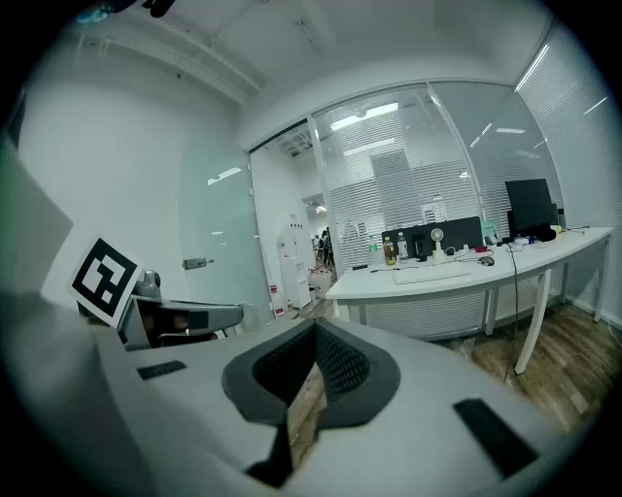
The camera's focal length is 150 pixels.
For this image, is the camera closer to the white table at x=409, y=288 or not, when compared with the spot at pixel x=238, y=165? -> yes
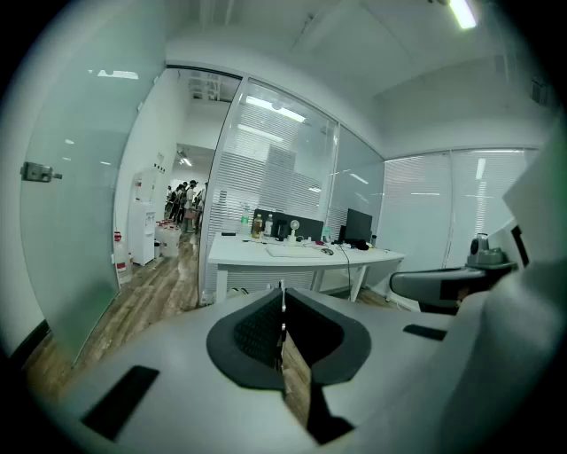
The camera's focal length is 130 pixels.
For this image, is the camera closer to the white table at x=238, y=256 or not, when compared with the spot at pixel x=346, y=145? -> yes
